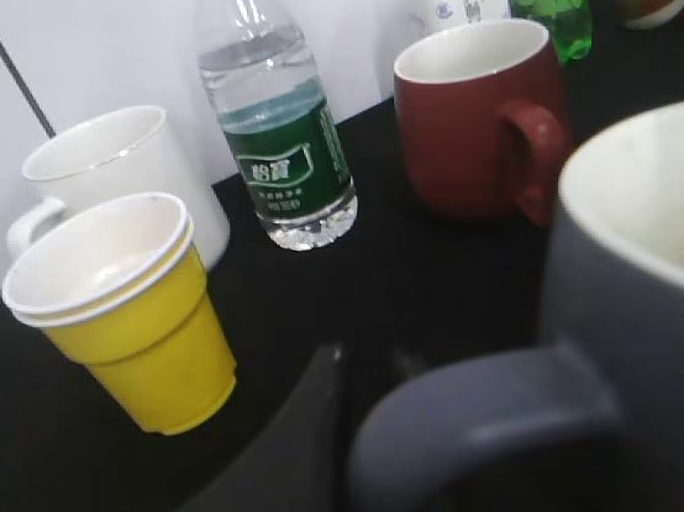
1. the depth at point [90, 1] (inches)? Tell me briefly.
It's about 14.1 inches away.
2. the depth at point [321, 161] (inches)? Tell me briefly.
It's about 12.4 inches away.
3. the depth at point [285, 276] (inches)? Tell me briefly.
It's about 12.6 inches away.
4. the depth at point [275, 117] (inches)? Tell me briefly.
It's about 11.6 inches away.
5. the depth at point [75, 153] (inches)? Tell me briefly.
It's about 13.8 inches away.
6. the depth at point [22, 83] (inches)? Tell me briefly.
It's about 14.2 inches away.
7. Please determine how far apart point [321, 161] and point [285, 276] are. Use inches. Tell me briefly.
The distance is about 2.5 inches.
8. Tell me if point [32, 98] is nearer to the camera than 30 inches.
yes
